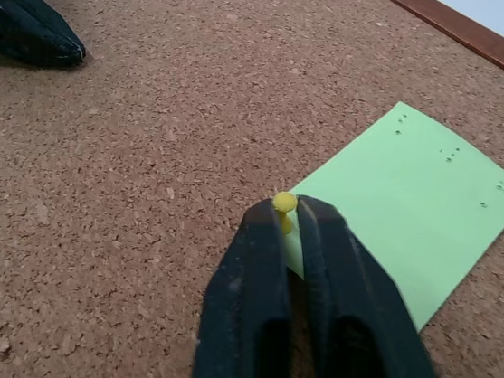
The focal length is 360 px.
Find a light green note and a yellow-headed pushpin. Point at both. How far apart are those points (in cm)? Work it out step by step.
Light green note: pixel (421, 196), depth: about 11.4 cm
Yellow-headed pushpin: pixel (284, 201), depth: about 9.8 cm
Offset across the image: about 4.5 cm
Depth offset = 11.4 - 9.8 = 1.6 cm
Distance = sqrt(offset across the image^2 + depth offset^2) = sqrt(4.5^2 + 1.6^2) = 4.8 cm
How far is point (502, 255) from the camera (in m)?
0.102
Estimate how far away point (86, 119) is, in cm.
13.6
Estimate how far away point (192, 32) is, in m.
0.171
